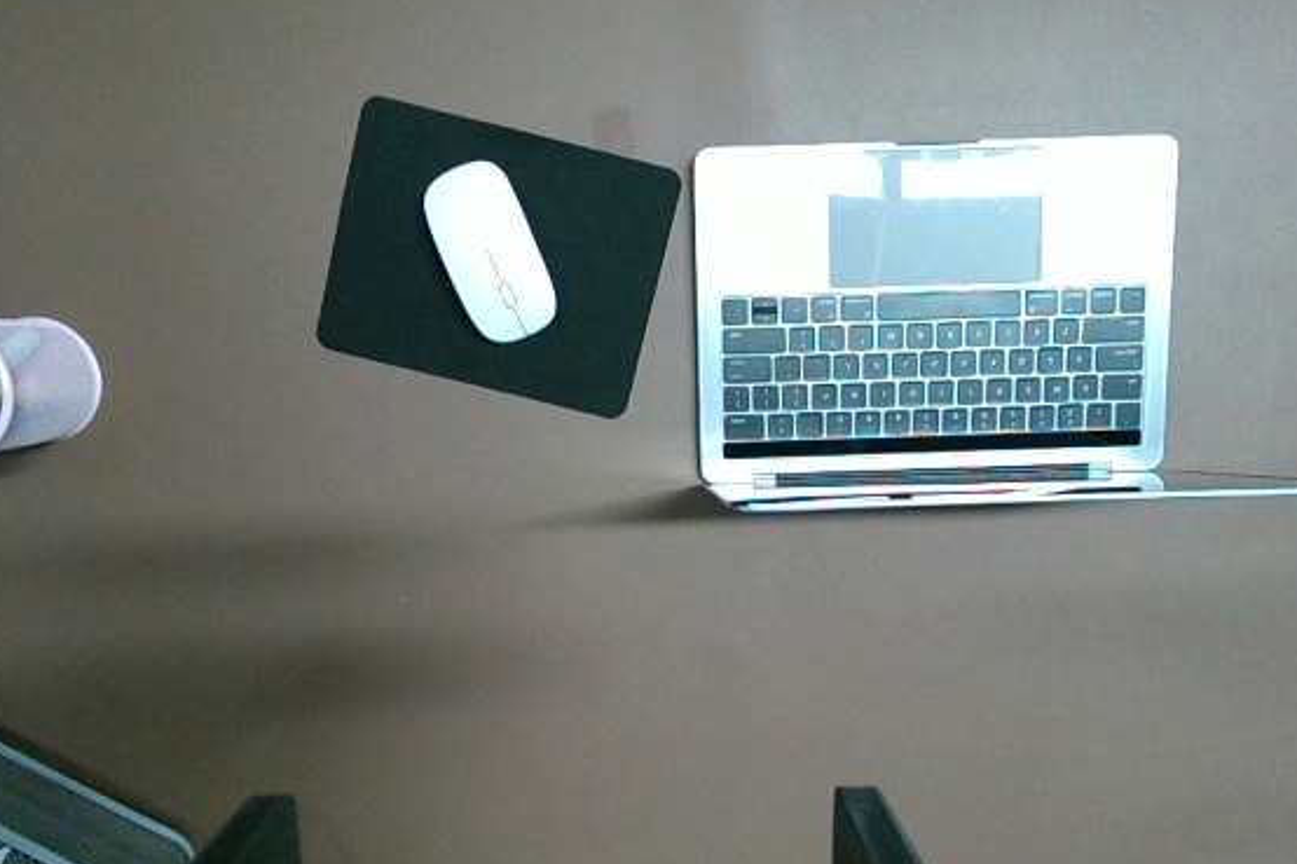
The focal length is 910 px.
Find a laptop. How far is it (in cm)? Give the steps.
Location: (935, 319)
Opposite edges: (698, 330), (1168, 317)
Apparent span = √((1168 − 698)² + (330 − 317)²) = 470 px
Physical span ≈ 30.1 cm
Distance = focal length × physical span / apparent span = 910 × 30.1 / 470 = 58.3 cm
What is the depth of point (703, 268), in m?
0.572
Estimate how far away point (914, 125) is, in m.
0.568
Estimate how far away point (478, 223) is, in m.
0.556
